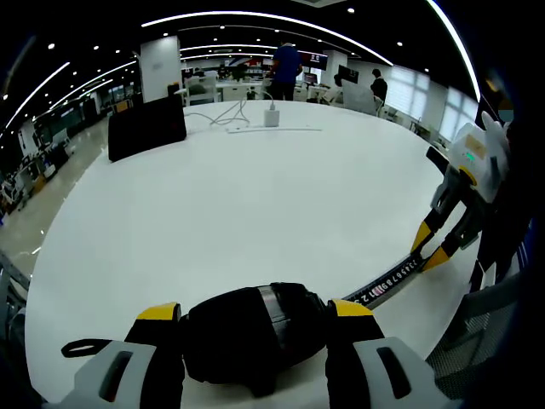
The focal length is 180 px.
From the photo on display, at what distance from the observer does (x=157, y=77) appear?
339.9 cm

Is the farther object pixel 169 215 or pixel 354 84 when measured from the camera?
pixel 354 84

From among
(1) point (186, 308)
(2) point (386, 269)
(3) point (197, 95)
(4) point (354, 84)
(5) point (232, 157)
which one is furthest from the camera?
(3) point (197, 95)

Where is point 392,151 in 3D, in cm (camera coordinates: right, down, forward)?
(45.3, -22.6, 49.5)

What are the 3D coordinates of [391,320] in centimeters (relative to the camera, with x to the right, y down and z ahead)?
(12.9, 10.6, 12.6)

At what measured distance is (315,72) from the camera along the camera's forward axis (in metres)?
3.665

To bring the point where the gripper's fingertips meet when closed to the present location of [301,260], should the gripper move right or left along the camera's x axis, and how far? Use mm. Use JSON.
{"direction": "right", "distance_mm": 35}

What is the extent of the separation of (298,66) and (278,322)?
333.9cm

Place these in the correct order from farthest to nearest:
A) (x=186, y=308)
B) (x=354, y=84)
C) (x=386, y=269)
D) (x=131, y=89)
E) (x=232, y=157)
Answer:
(x=131, y=89), (x=354, y=84), (x=232, y=157), (x=386, y=269), (x=186, y=308)

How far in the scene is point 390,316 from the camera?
0.130 metres

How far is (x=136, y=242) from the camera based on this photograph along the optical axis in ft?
0.595

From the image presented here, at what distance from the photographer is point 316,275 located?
169 millimetres

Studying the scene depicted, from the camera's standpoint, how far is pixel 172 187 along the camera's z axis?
0.863 feet

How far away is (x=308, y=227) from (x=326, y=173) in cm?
14.9

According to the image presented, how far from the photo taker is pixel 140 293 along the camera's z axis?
138 mm

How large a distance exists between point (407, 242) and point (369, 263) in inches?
3.63

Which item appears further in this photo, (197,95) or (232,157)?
(197,95)

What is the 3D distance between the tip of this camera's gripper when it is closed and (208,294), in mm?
64

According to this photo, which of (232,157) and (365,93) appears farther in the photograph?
(365,93)

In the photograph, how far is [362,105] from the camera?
122.6 cm

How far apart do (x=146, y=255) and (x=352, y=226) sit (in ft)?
0.840

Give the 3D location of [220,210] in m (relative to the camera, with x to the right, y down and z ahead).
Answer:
(-0.056, -0.007, 0.230)

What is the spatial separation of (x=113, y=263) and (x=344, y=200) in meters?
0.327

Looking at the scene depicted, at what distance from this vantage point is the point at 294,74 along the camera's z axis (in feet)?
7.442

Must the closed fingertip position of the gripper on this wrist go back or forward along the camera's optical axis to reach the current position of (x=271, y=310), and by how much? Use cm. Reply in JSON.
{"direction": "back", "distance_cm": 4.8}

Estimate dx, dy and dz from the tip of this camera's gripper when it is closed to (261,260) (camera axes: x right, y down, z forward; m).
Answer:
(-0.006, -0.013, 0.064)

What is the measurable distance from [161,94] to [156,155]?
18.023 ft
